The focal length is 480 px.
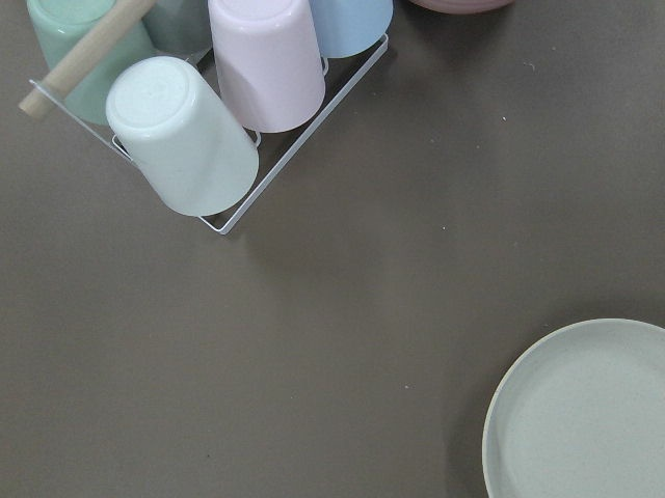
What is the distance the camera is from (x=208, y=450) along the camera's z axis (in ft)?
1.256

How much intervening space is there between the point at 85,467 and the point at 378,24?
405 millimetres

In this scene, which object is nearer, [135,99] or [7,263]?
[135,99]

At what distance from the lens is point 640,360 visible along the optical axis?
1.223 feet

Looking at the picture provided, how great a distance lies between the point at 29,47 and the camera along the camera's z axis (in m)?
0.449

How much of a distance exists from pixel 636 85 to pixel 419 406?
0.327m

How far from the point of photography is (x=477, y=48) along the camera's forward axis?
1.390 feet

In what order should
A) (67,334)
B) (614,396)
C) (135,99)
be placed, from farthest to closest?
(67,334), (614,396), (135,99)

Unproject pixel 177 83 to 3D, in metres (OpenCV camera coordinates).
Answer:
(-0.084, -0.091, 0.261)

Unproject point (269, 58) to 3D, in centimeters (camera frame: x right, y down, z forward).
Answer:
(-3.7, -11.2, 28.0)

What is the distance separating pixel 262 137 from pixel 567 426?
0.340m

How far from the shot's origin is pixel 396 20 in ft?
1.418

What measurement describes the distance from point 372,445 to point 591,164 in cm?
29.1

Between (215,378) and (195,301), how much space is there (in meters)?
0.065

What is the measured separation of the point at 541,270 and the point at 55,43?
374 millimetres

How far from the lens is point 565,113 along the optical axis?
410 mm

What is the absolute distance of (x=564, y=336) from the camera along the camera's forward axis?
0.367m

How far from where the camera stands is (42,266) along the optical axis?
415 millimetres

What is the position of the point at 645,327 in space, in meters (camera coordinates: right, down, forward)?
(0.232, 0.056, 0.358)

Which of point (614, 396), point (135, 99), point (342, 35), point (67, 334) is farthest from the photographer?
point (67, 334)

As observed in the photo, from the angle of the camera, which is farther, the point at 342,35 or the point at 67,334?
the point at 67,334

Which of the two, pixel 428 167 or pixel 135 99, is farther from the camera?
pixel 428 167

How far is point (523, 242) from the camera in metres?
0.395
